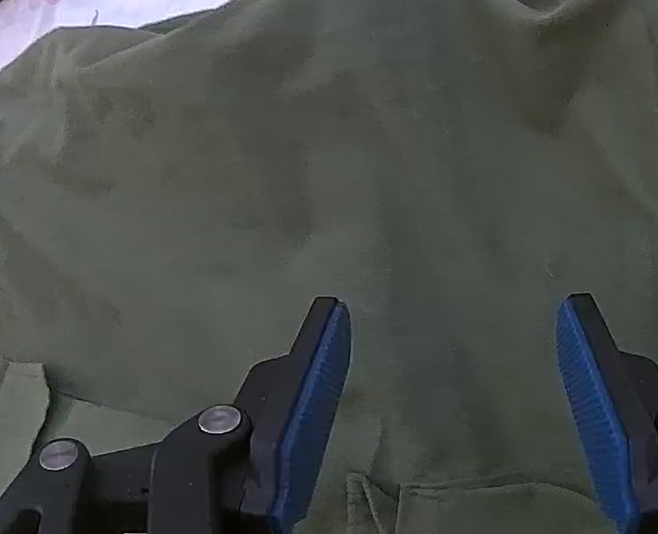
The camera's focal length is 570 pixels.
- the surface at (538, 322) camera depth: 0.15 m
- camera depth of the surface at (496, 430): 0.15 m
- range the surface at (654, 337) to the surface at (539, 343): 0.03 m
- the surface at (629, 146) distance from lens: 0.14 m
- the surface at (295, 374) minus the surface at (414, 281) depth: -0.07 m
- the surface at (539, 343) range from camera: 0.15 m
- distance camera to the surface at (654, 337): 0.14 m
